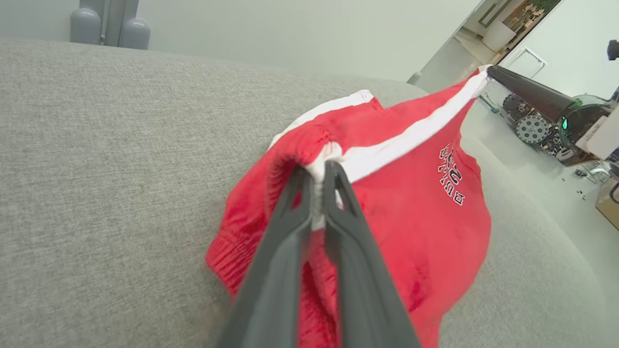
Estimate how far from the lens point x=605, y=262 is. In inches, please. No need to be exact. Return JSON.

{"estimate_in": 65}

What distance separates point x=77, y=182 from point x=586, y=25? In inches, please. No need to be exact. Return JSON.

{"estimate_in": 169}

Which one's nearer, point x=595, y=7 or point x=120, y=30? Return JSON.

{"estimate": "point x=120, y=30"}

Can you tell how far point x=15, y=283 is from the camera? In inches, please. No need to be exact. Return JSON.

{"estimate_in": 5}

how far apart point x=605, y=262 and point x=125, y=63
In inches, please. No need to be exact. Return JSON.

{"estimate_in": 91}

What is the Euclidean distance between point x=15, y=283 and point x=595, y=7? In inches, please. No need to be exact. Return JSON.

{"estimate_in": 170}

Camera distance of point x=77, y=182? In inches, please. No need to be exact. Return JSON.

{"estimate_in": 6}

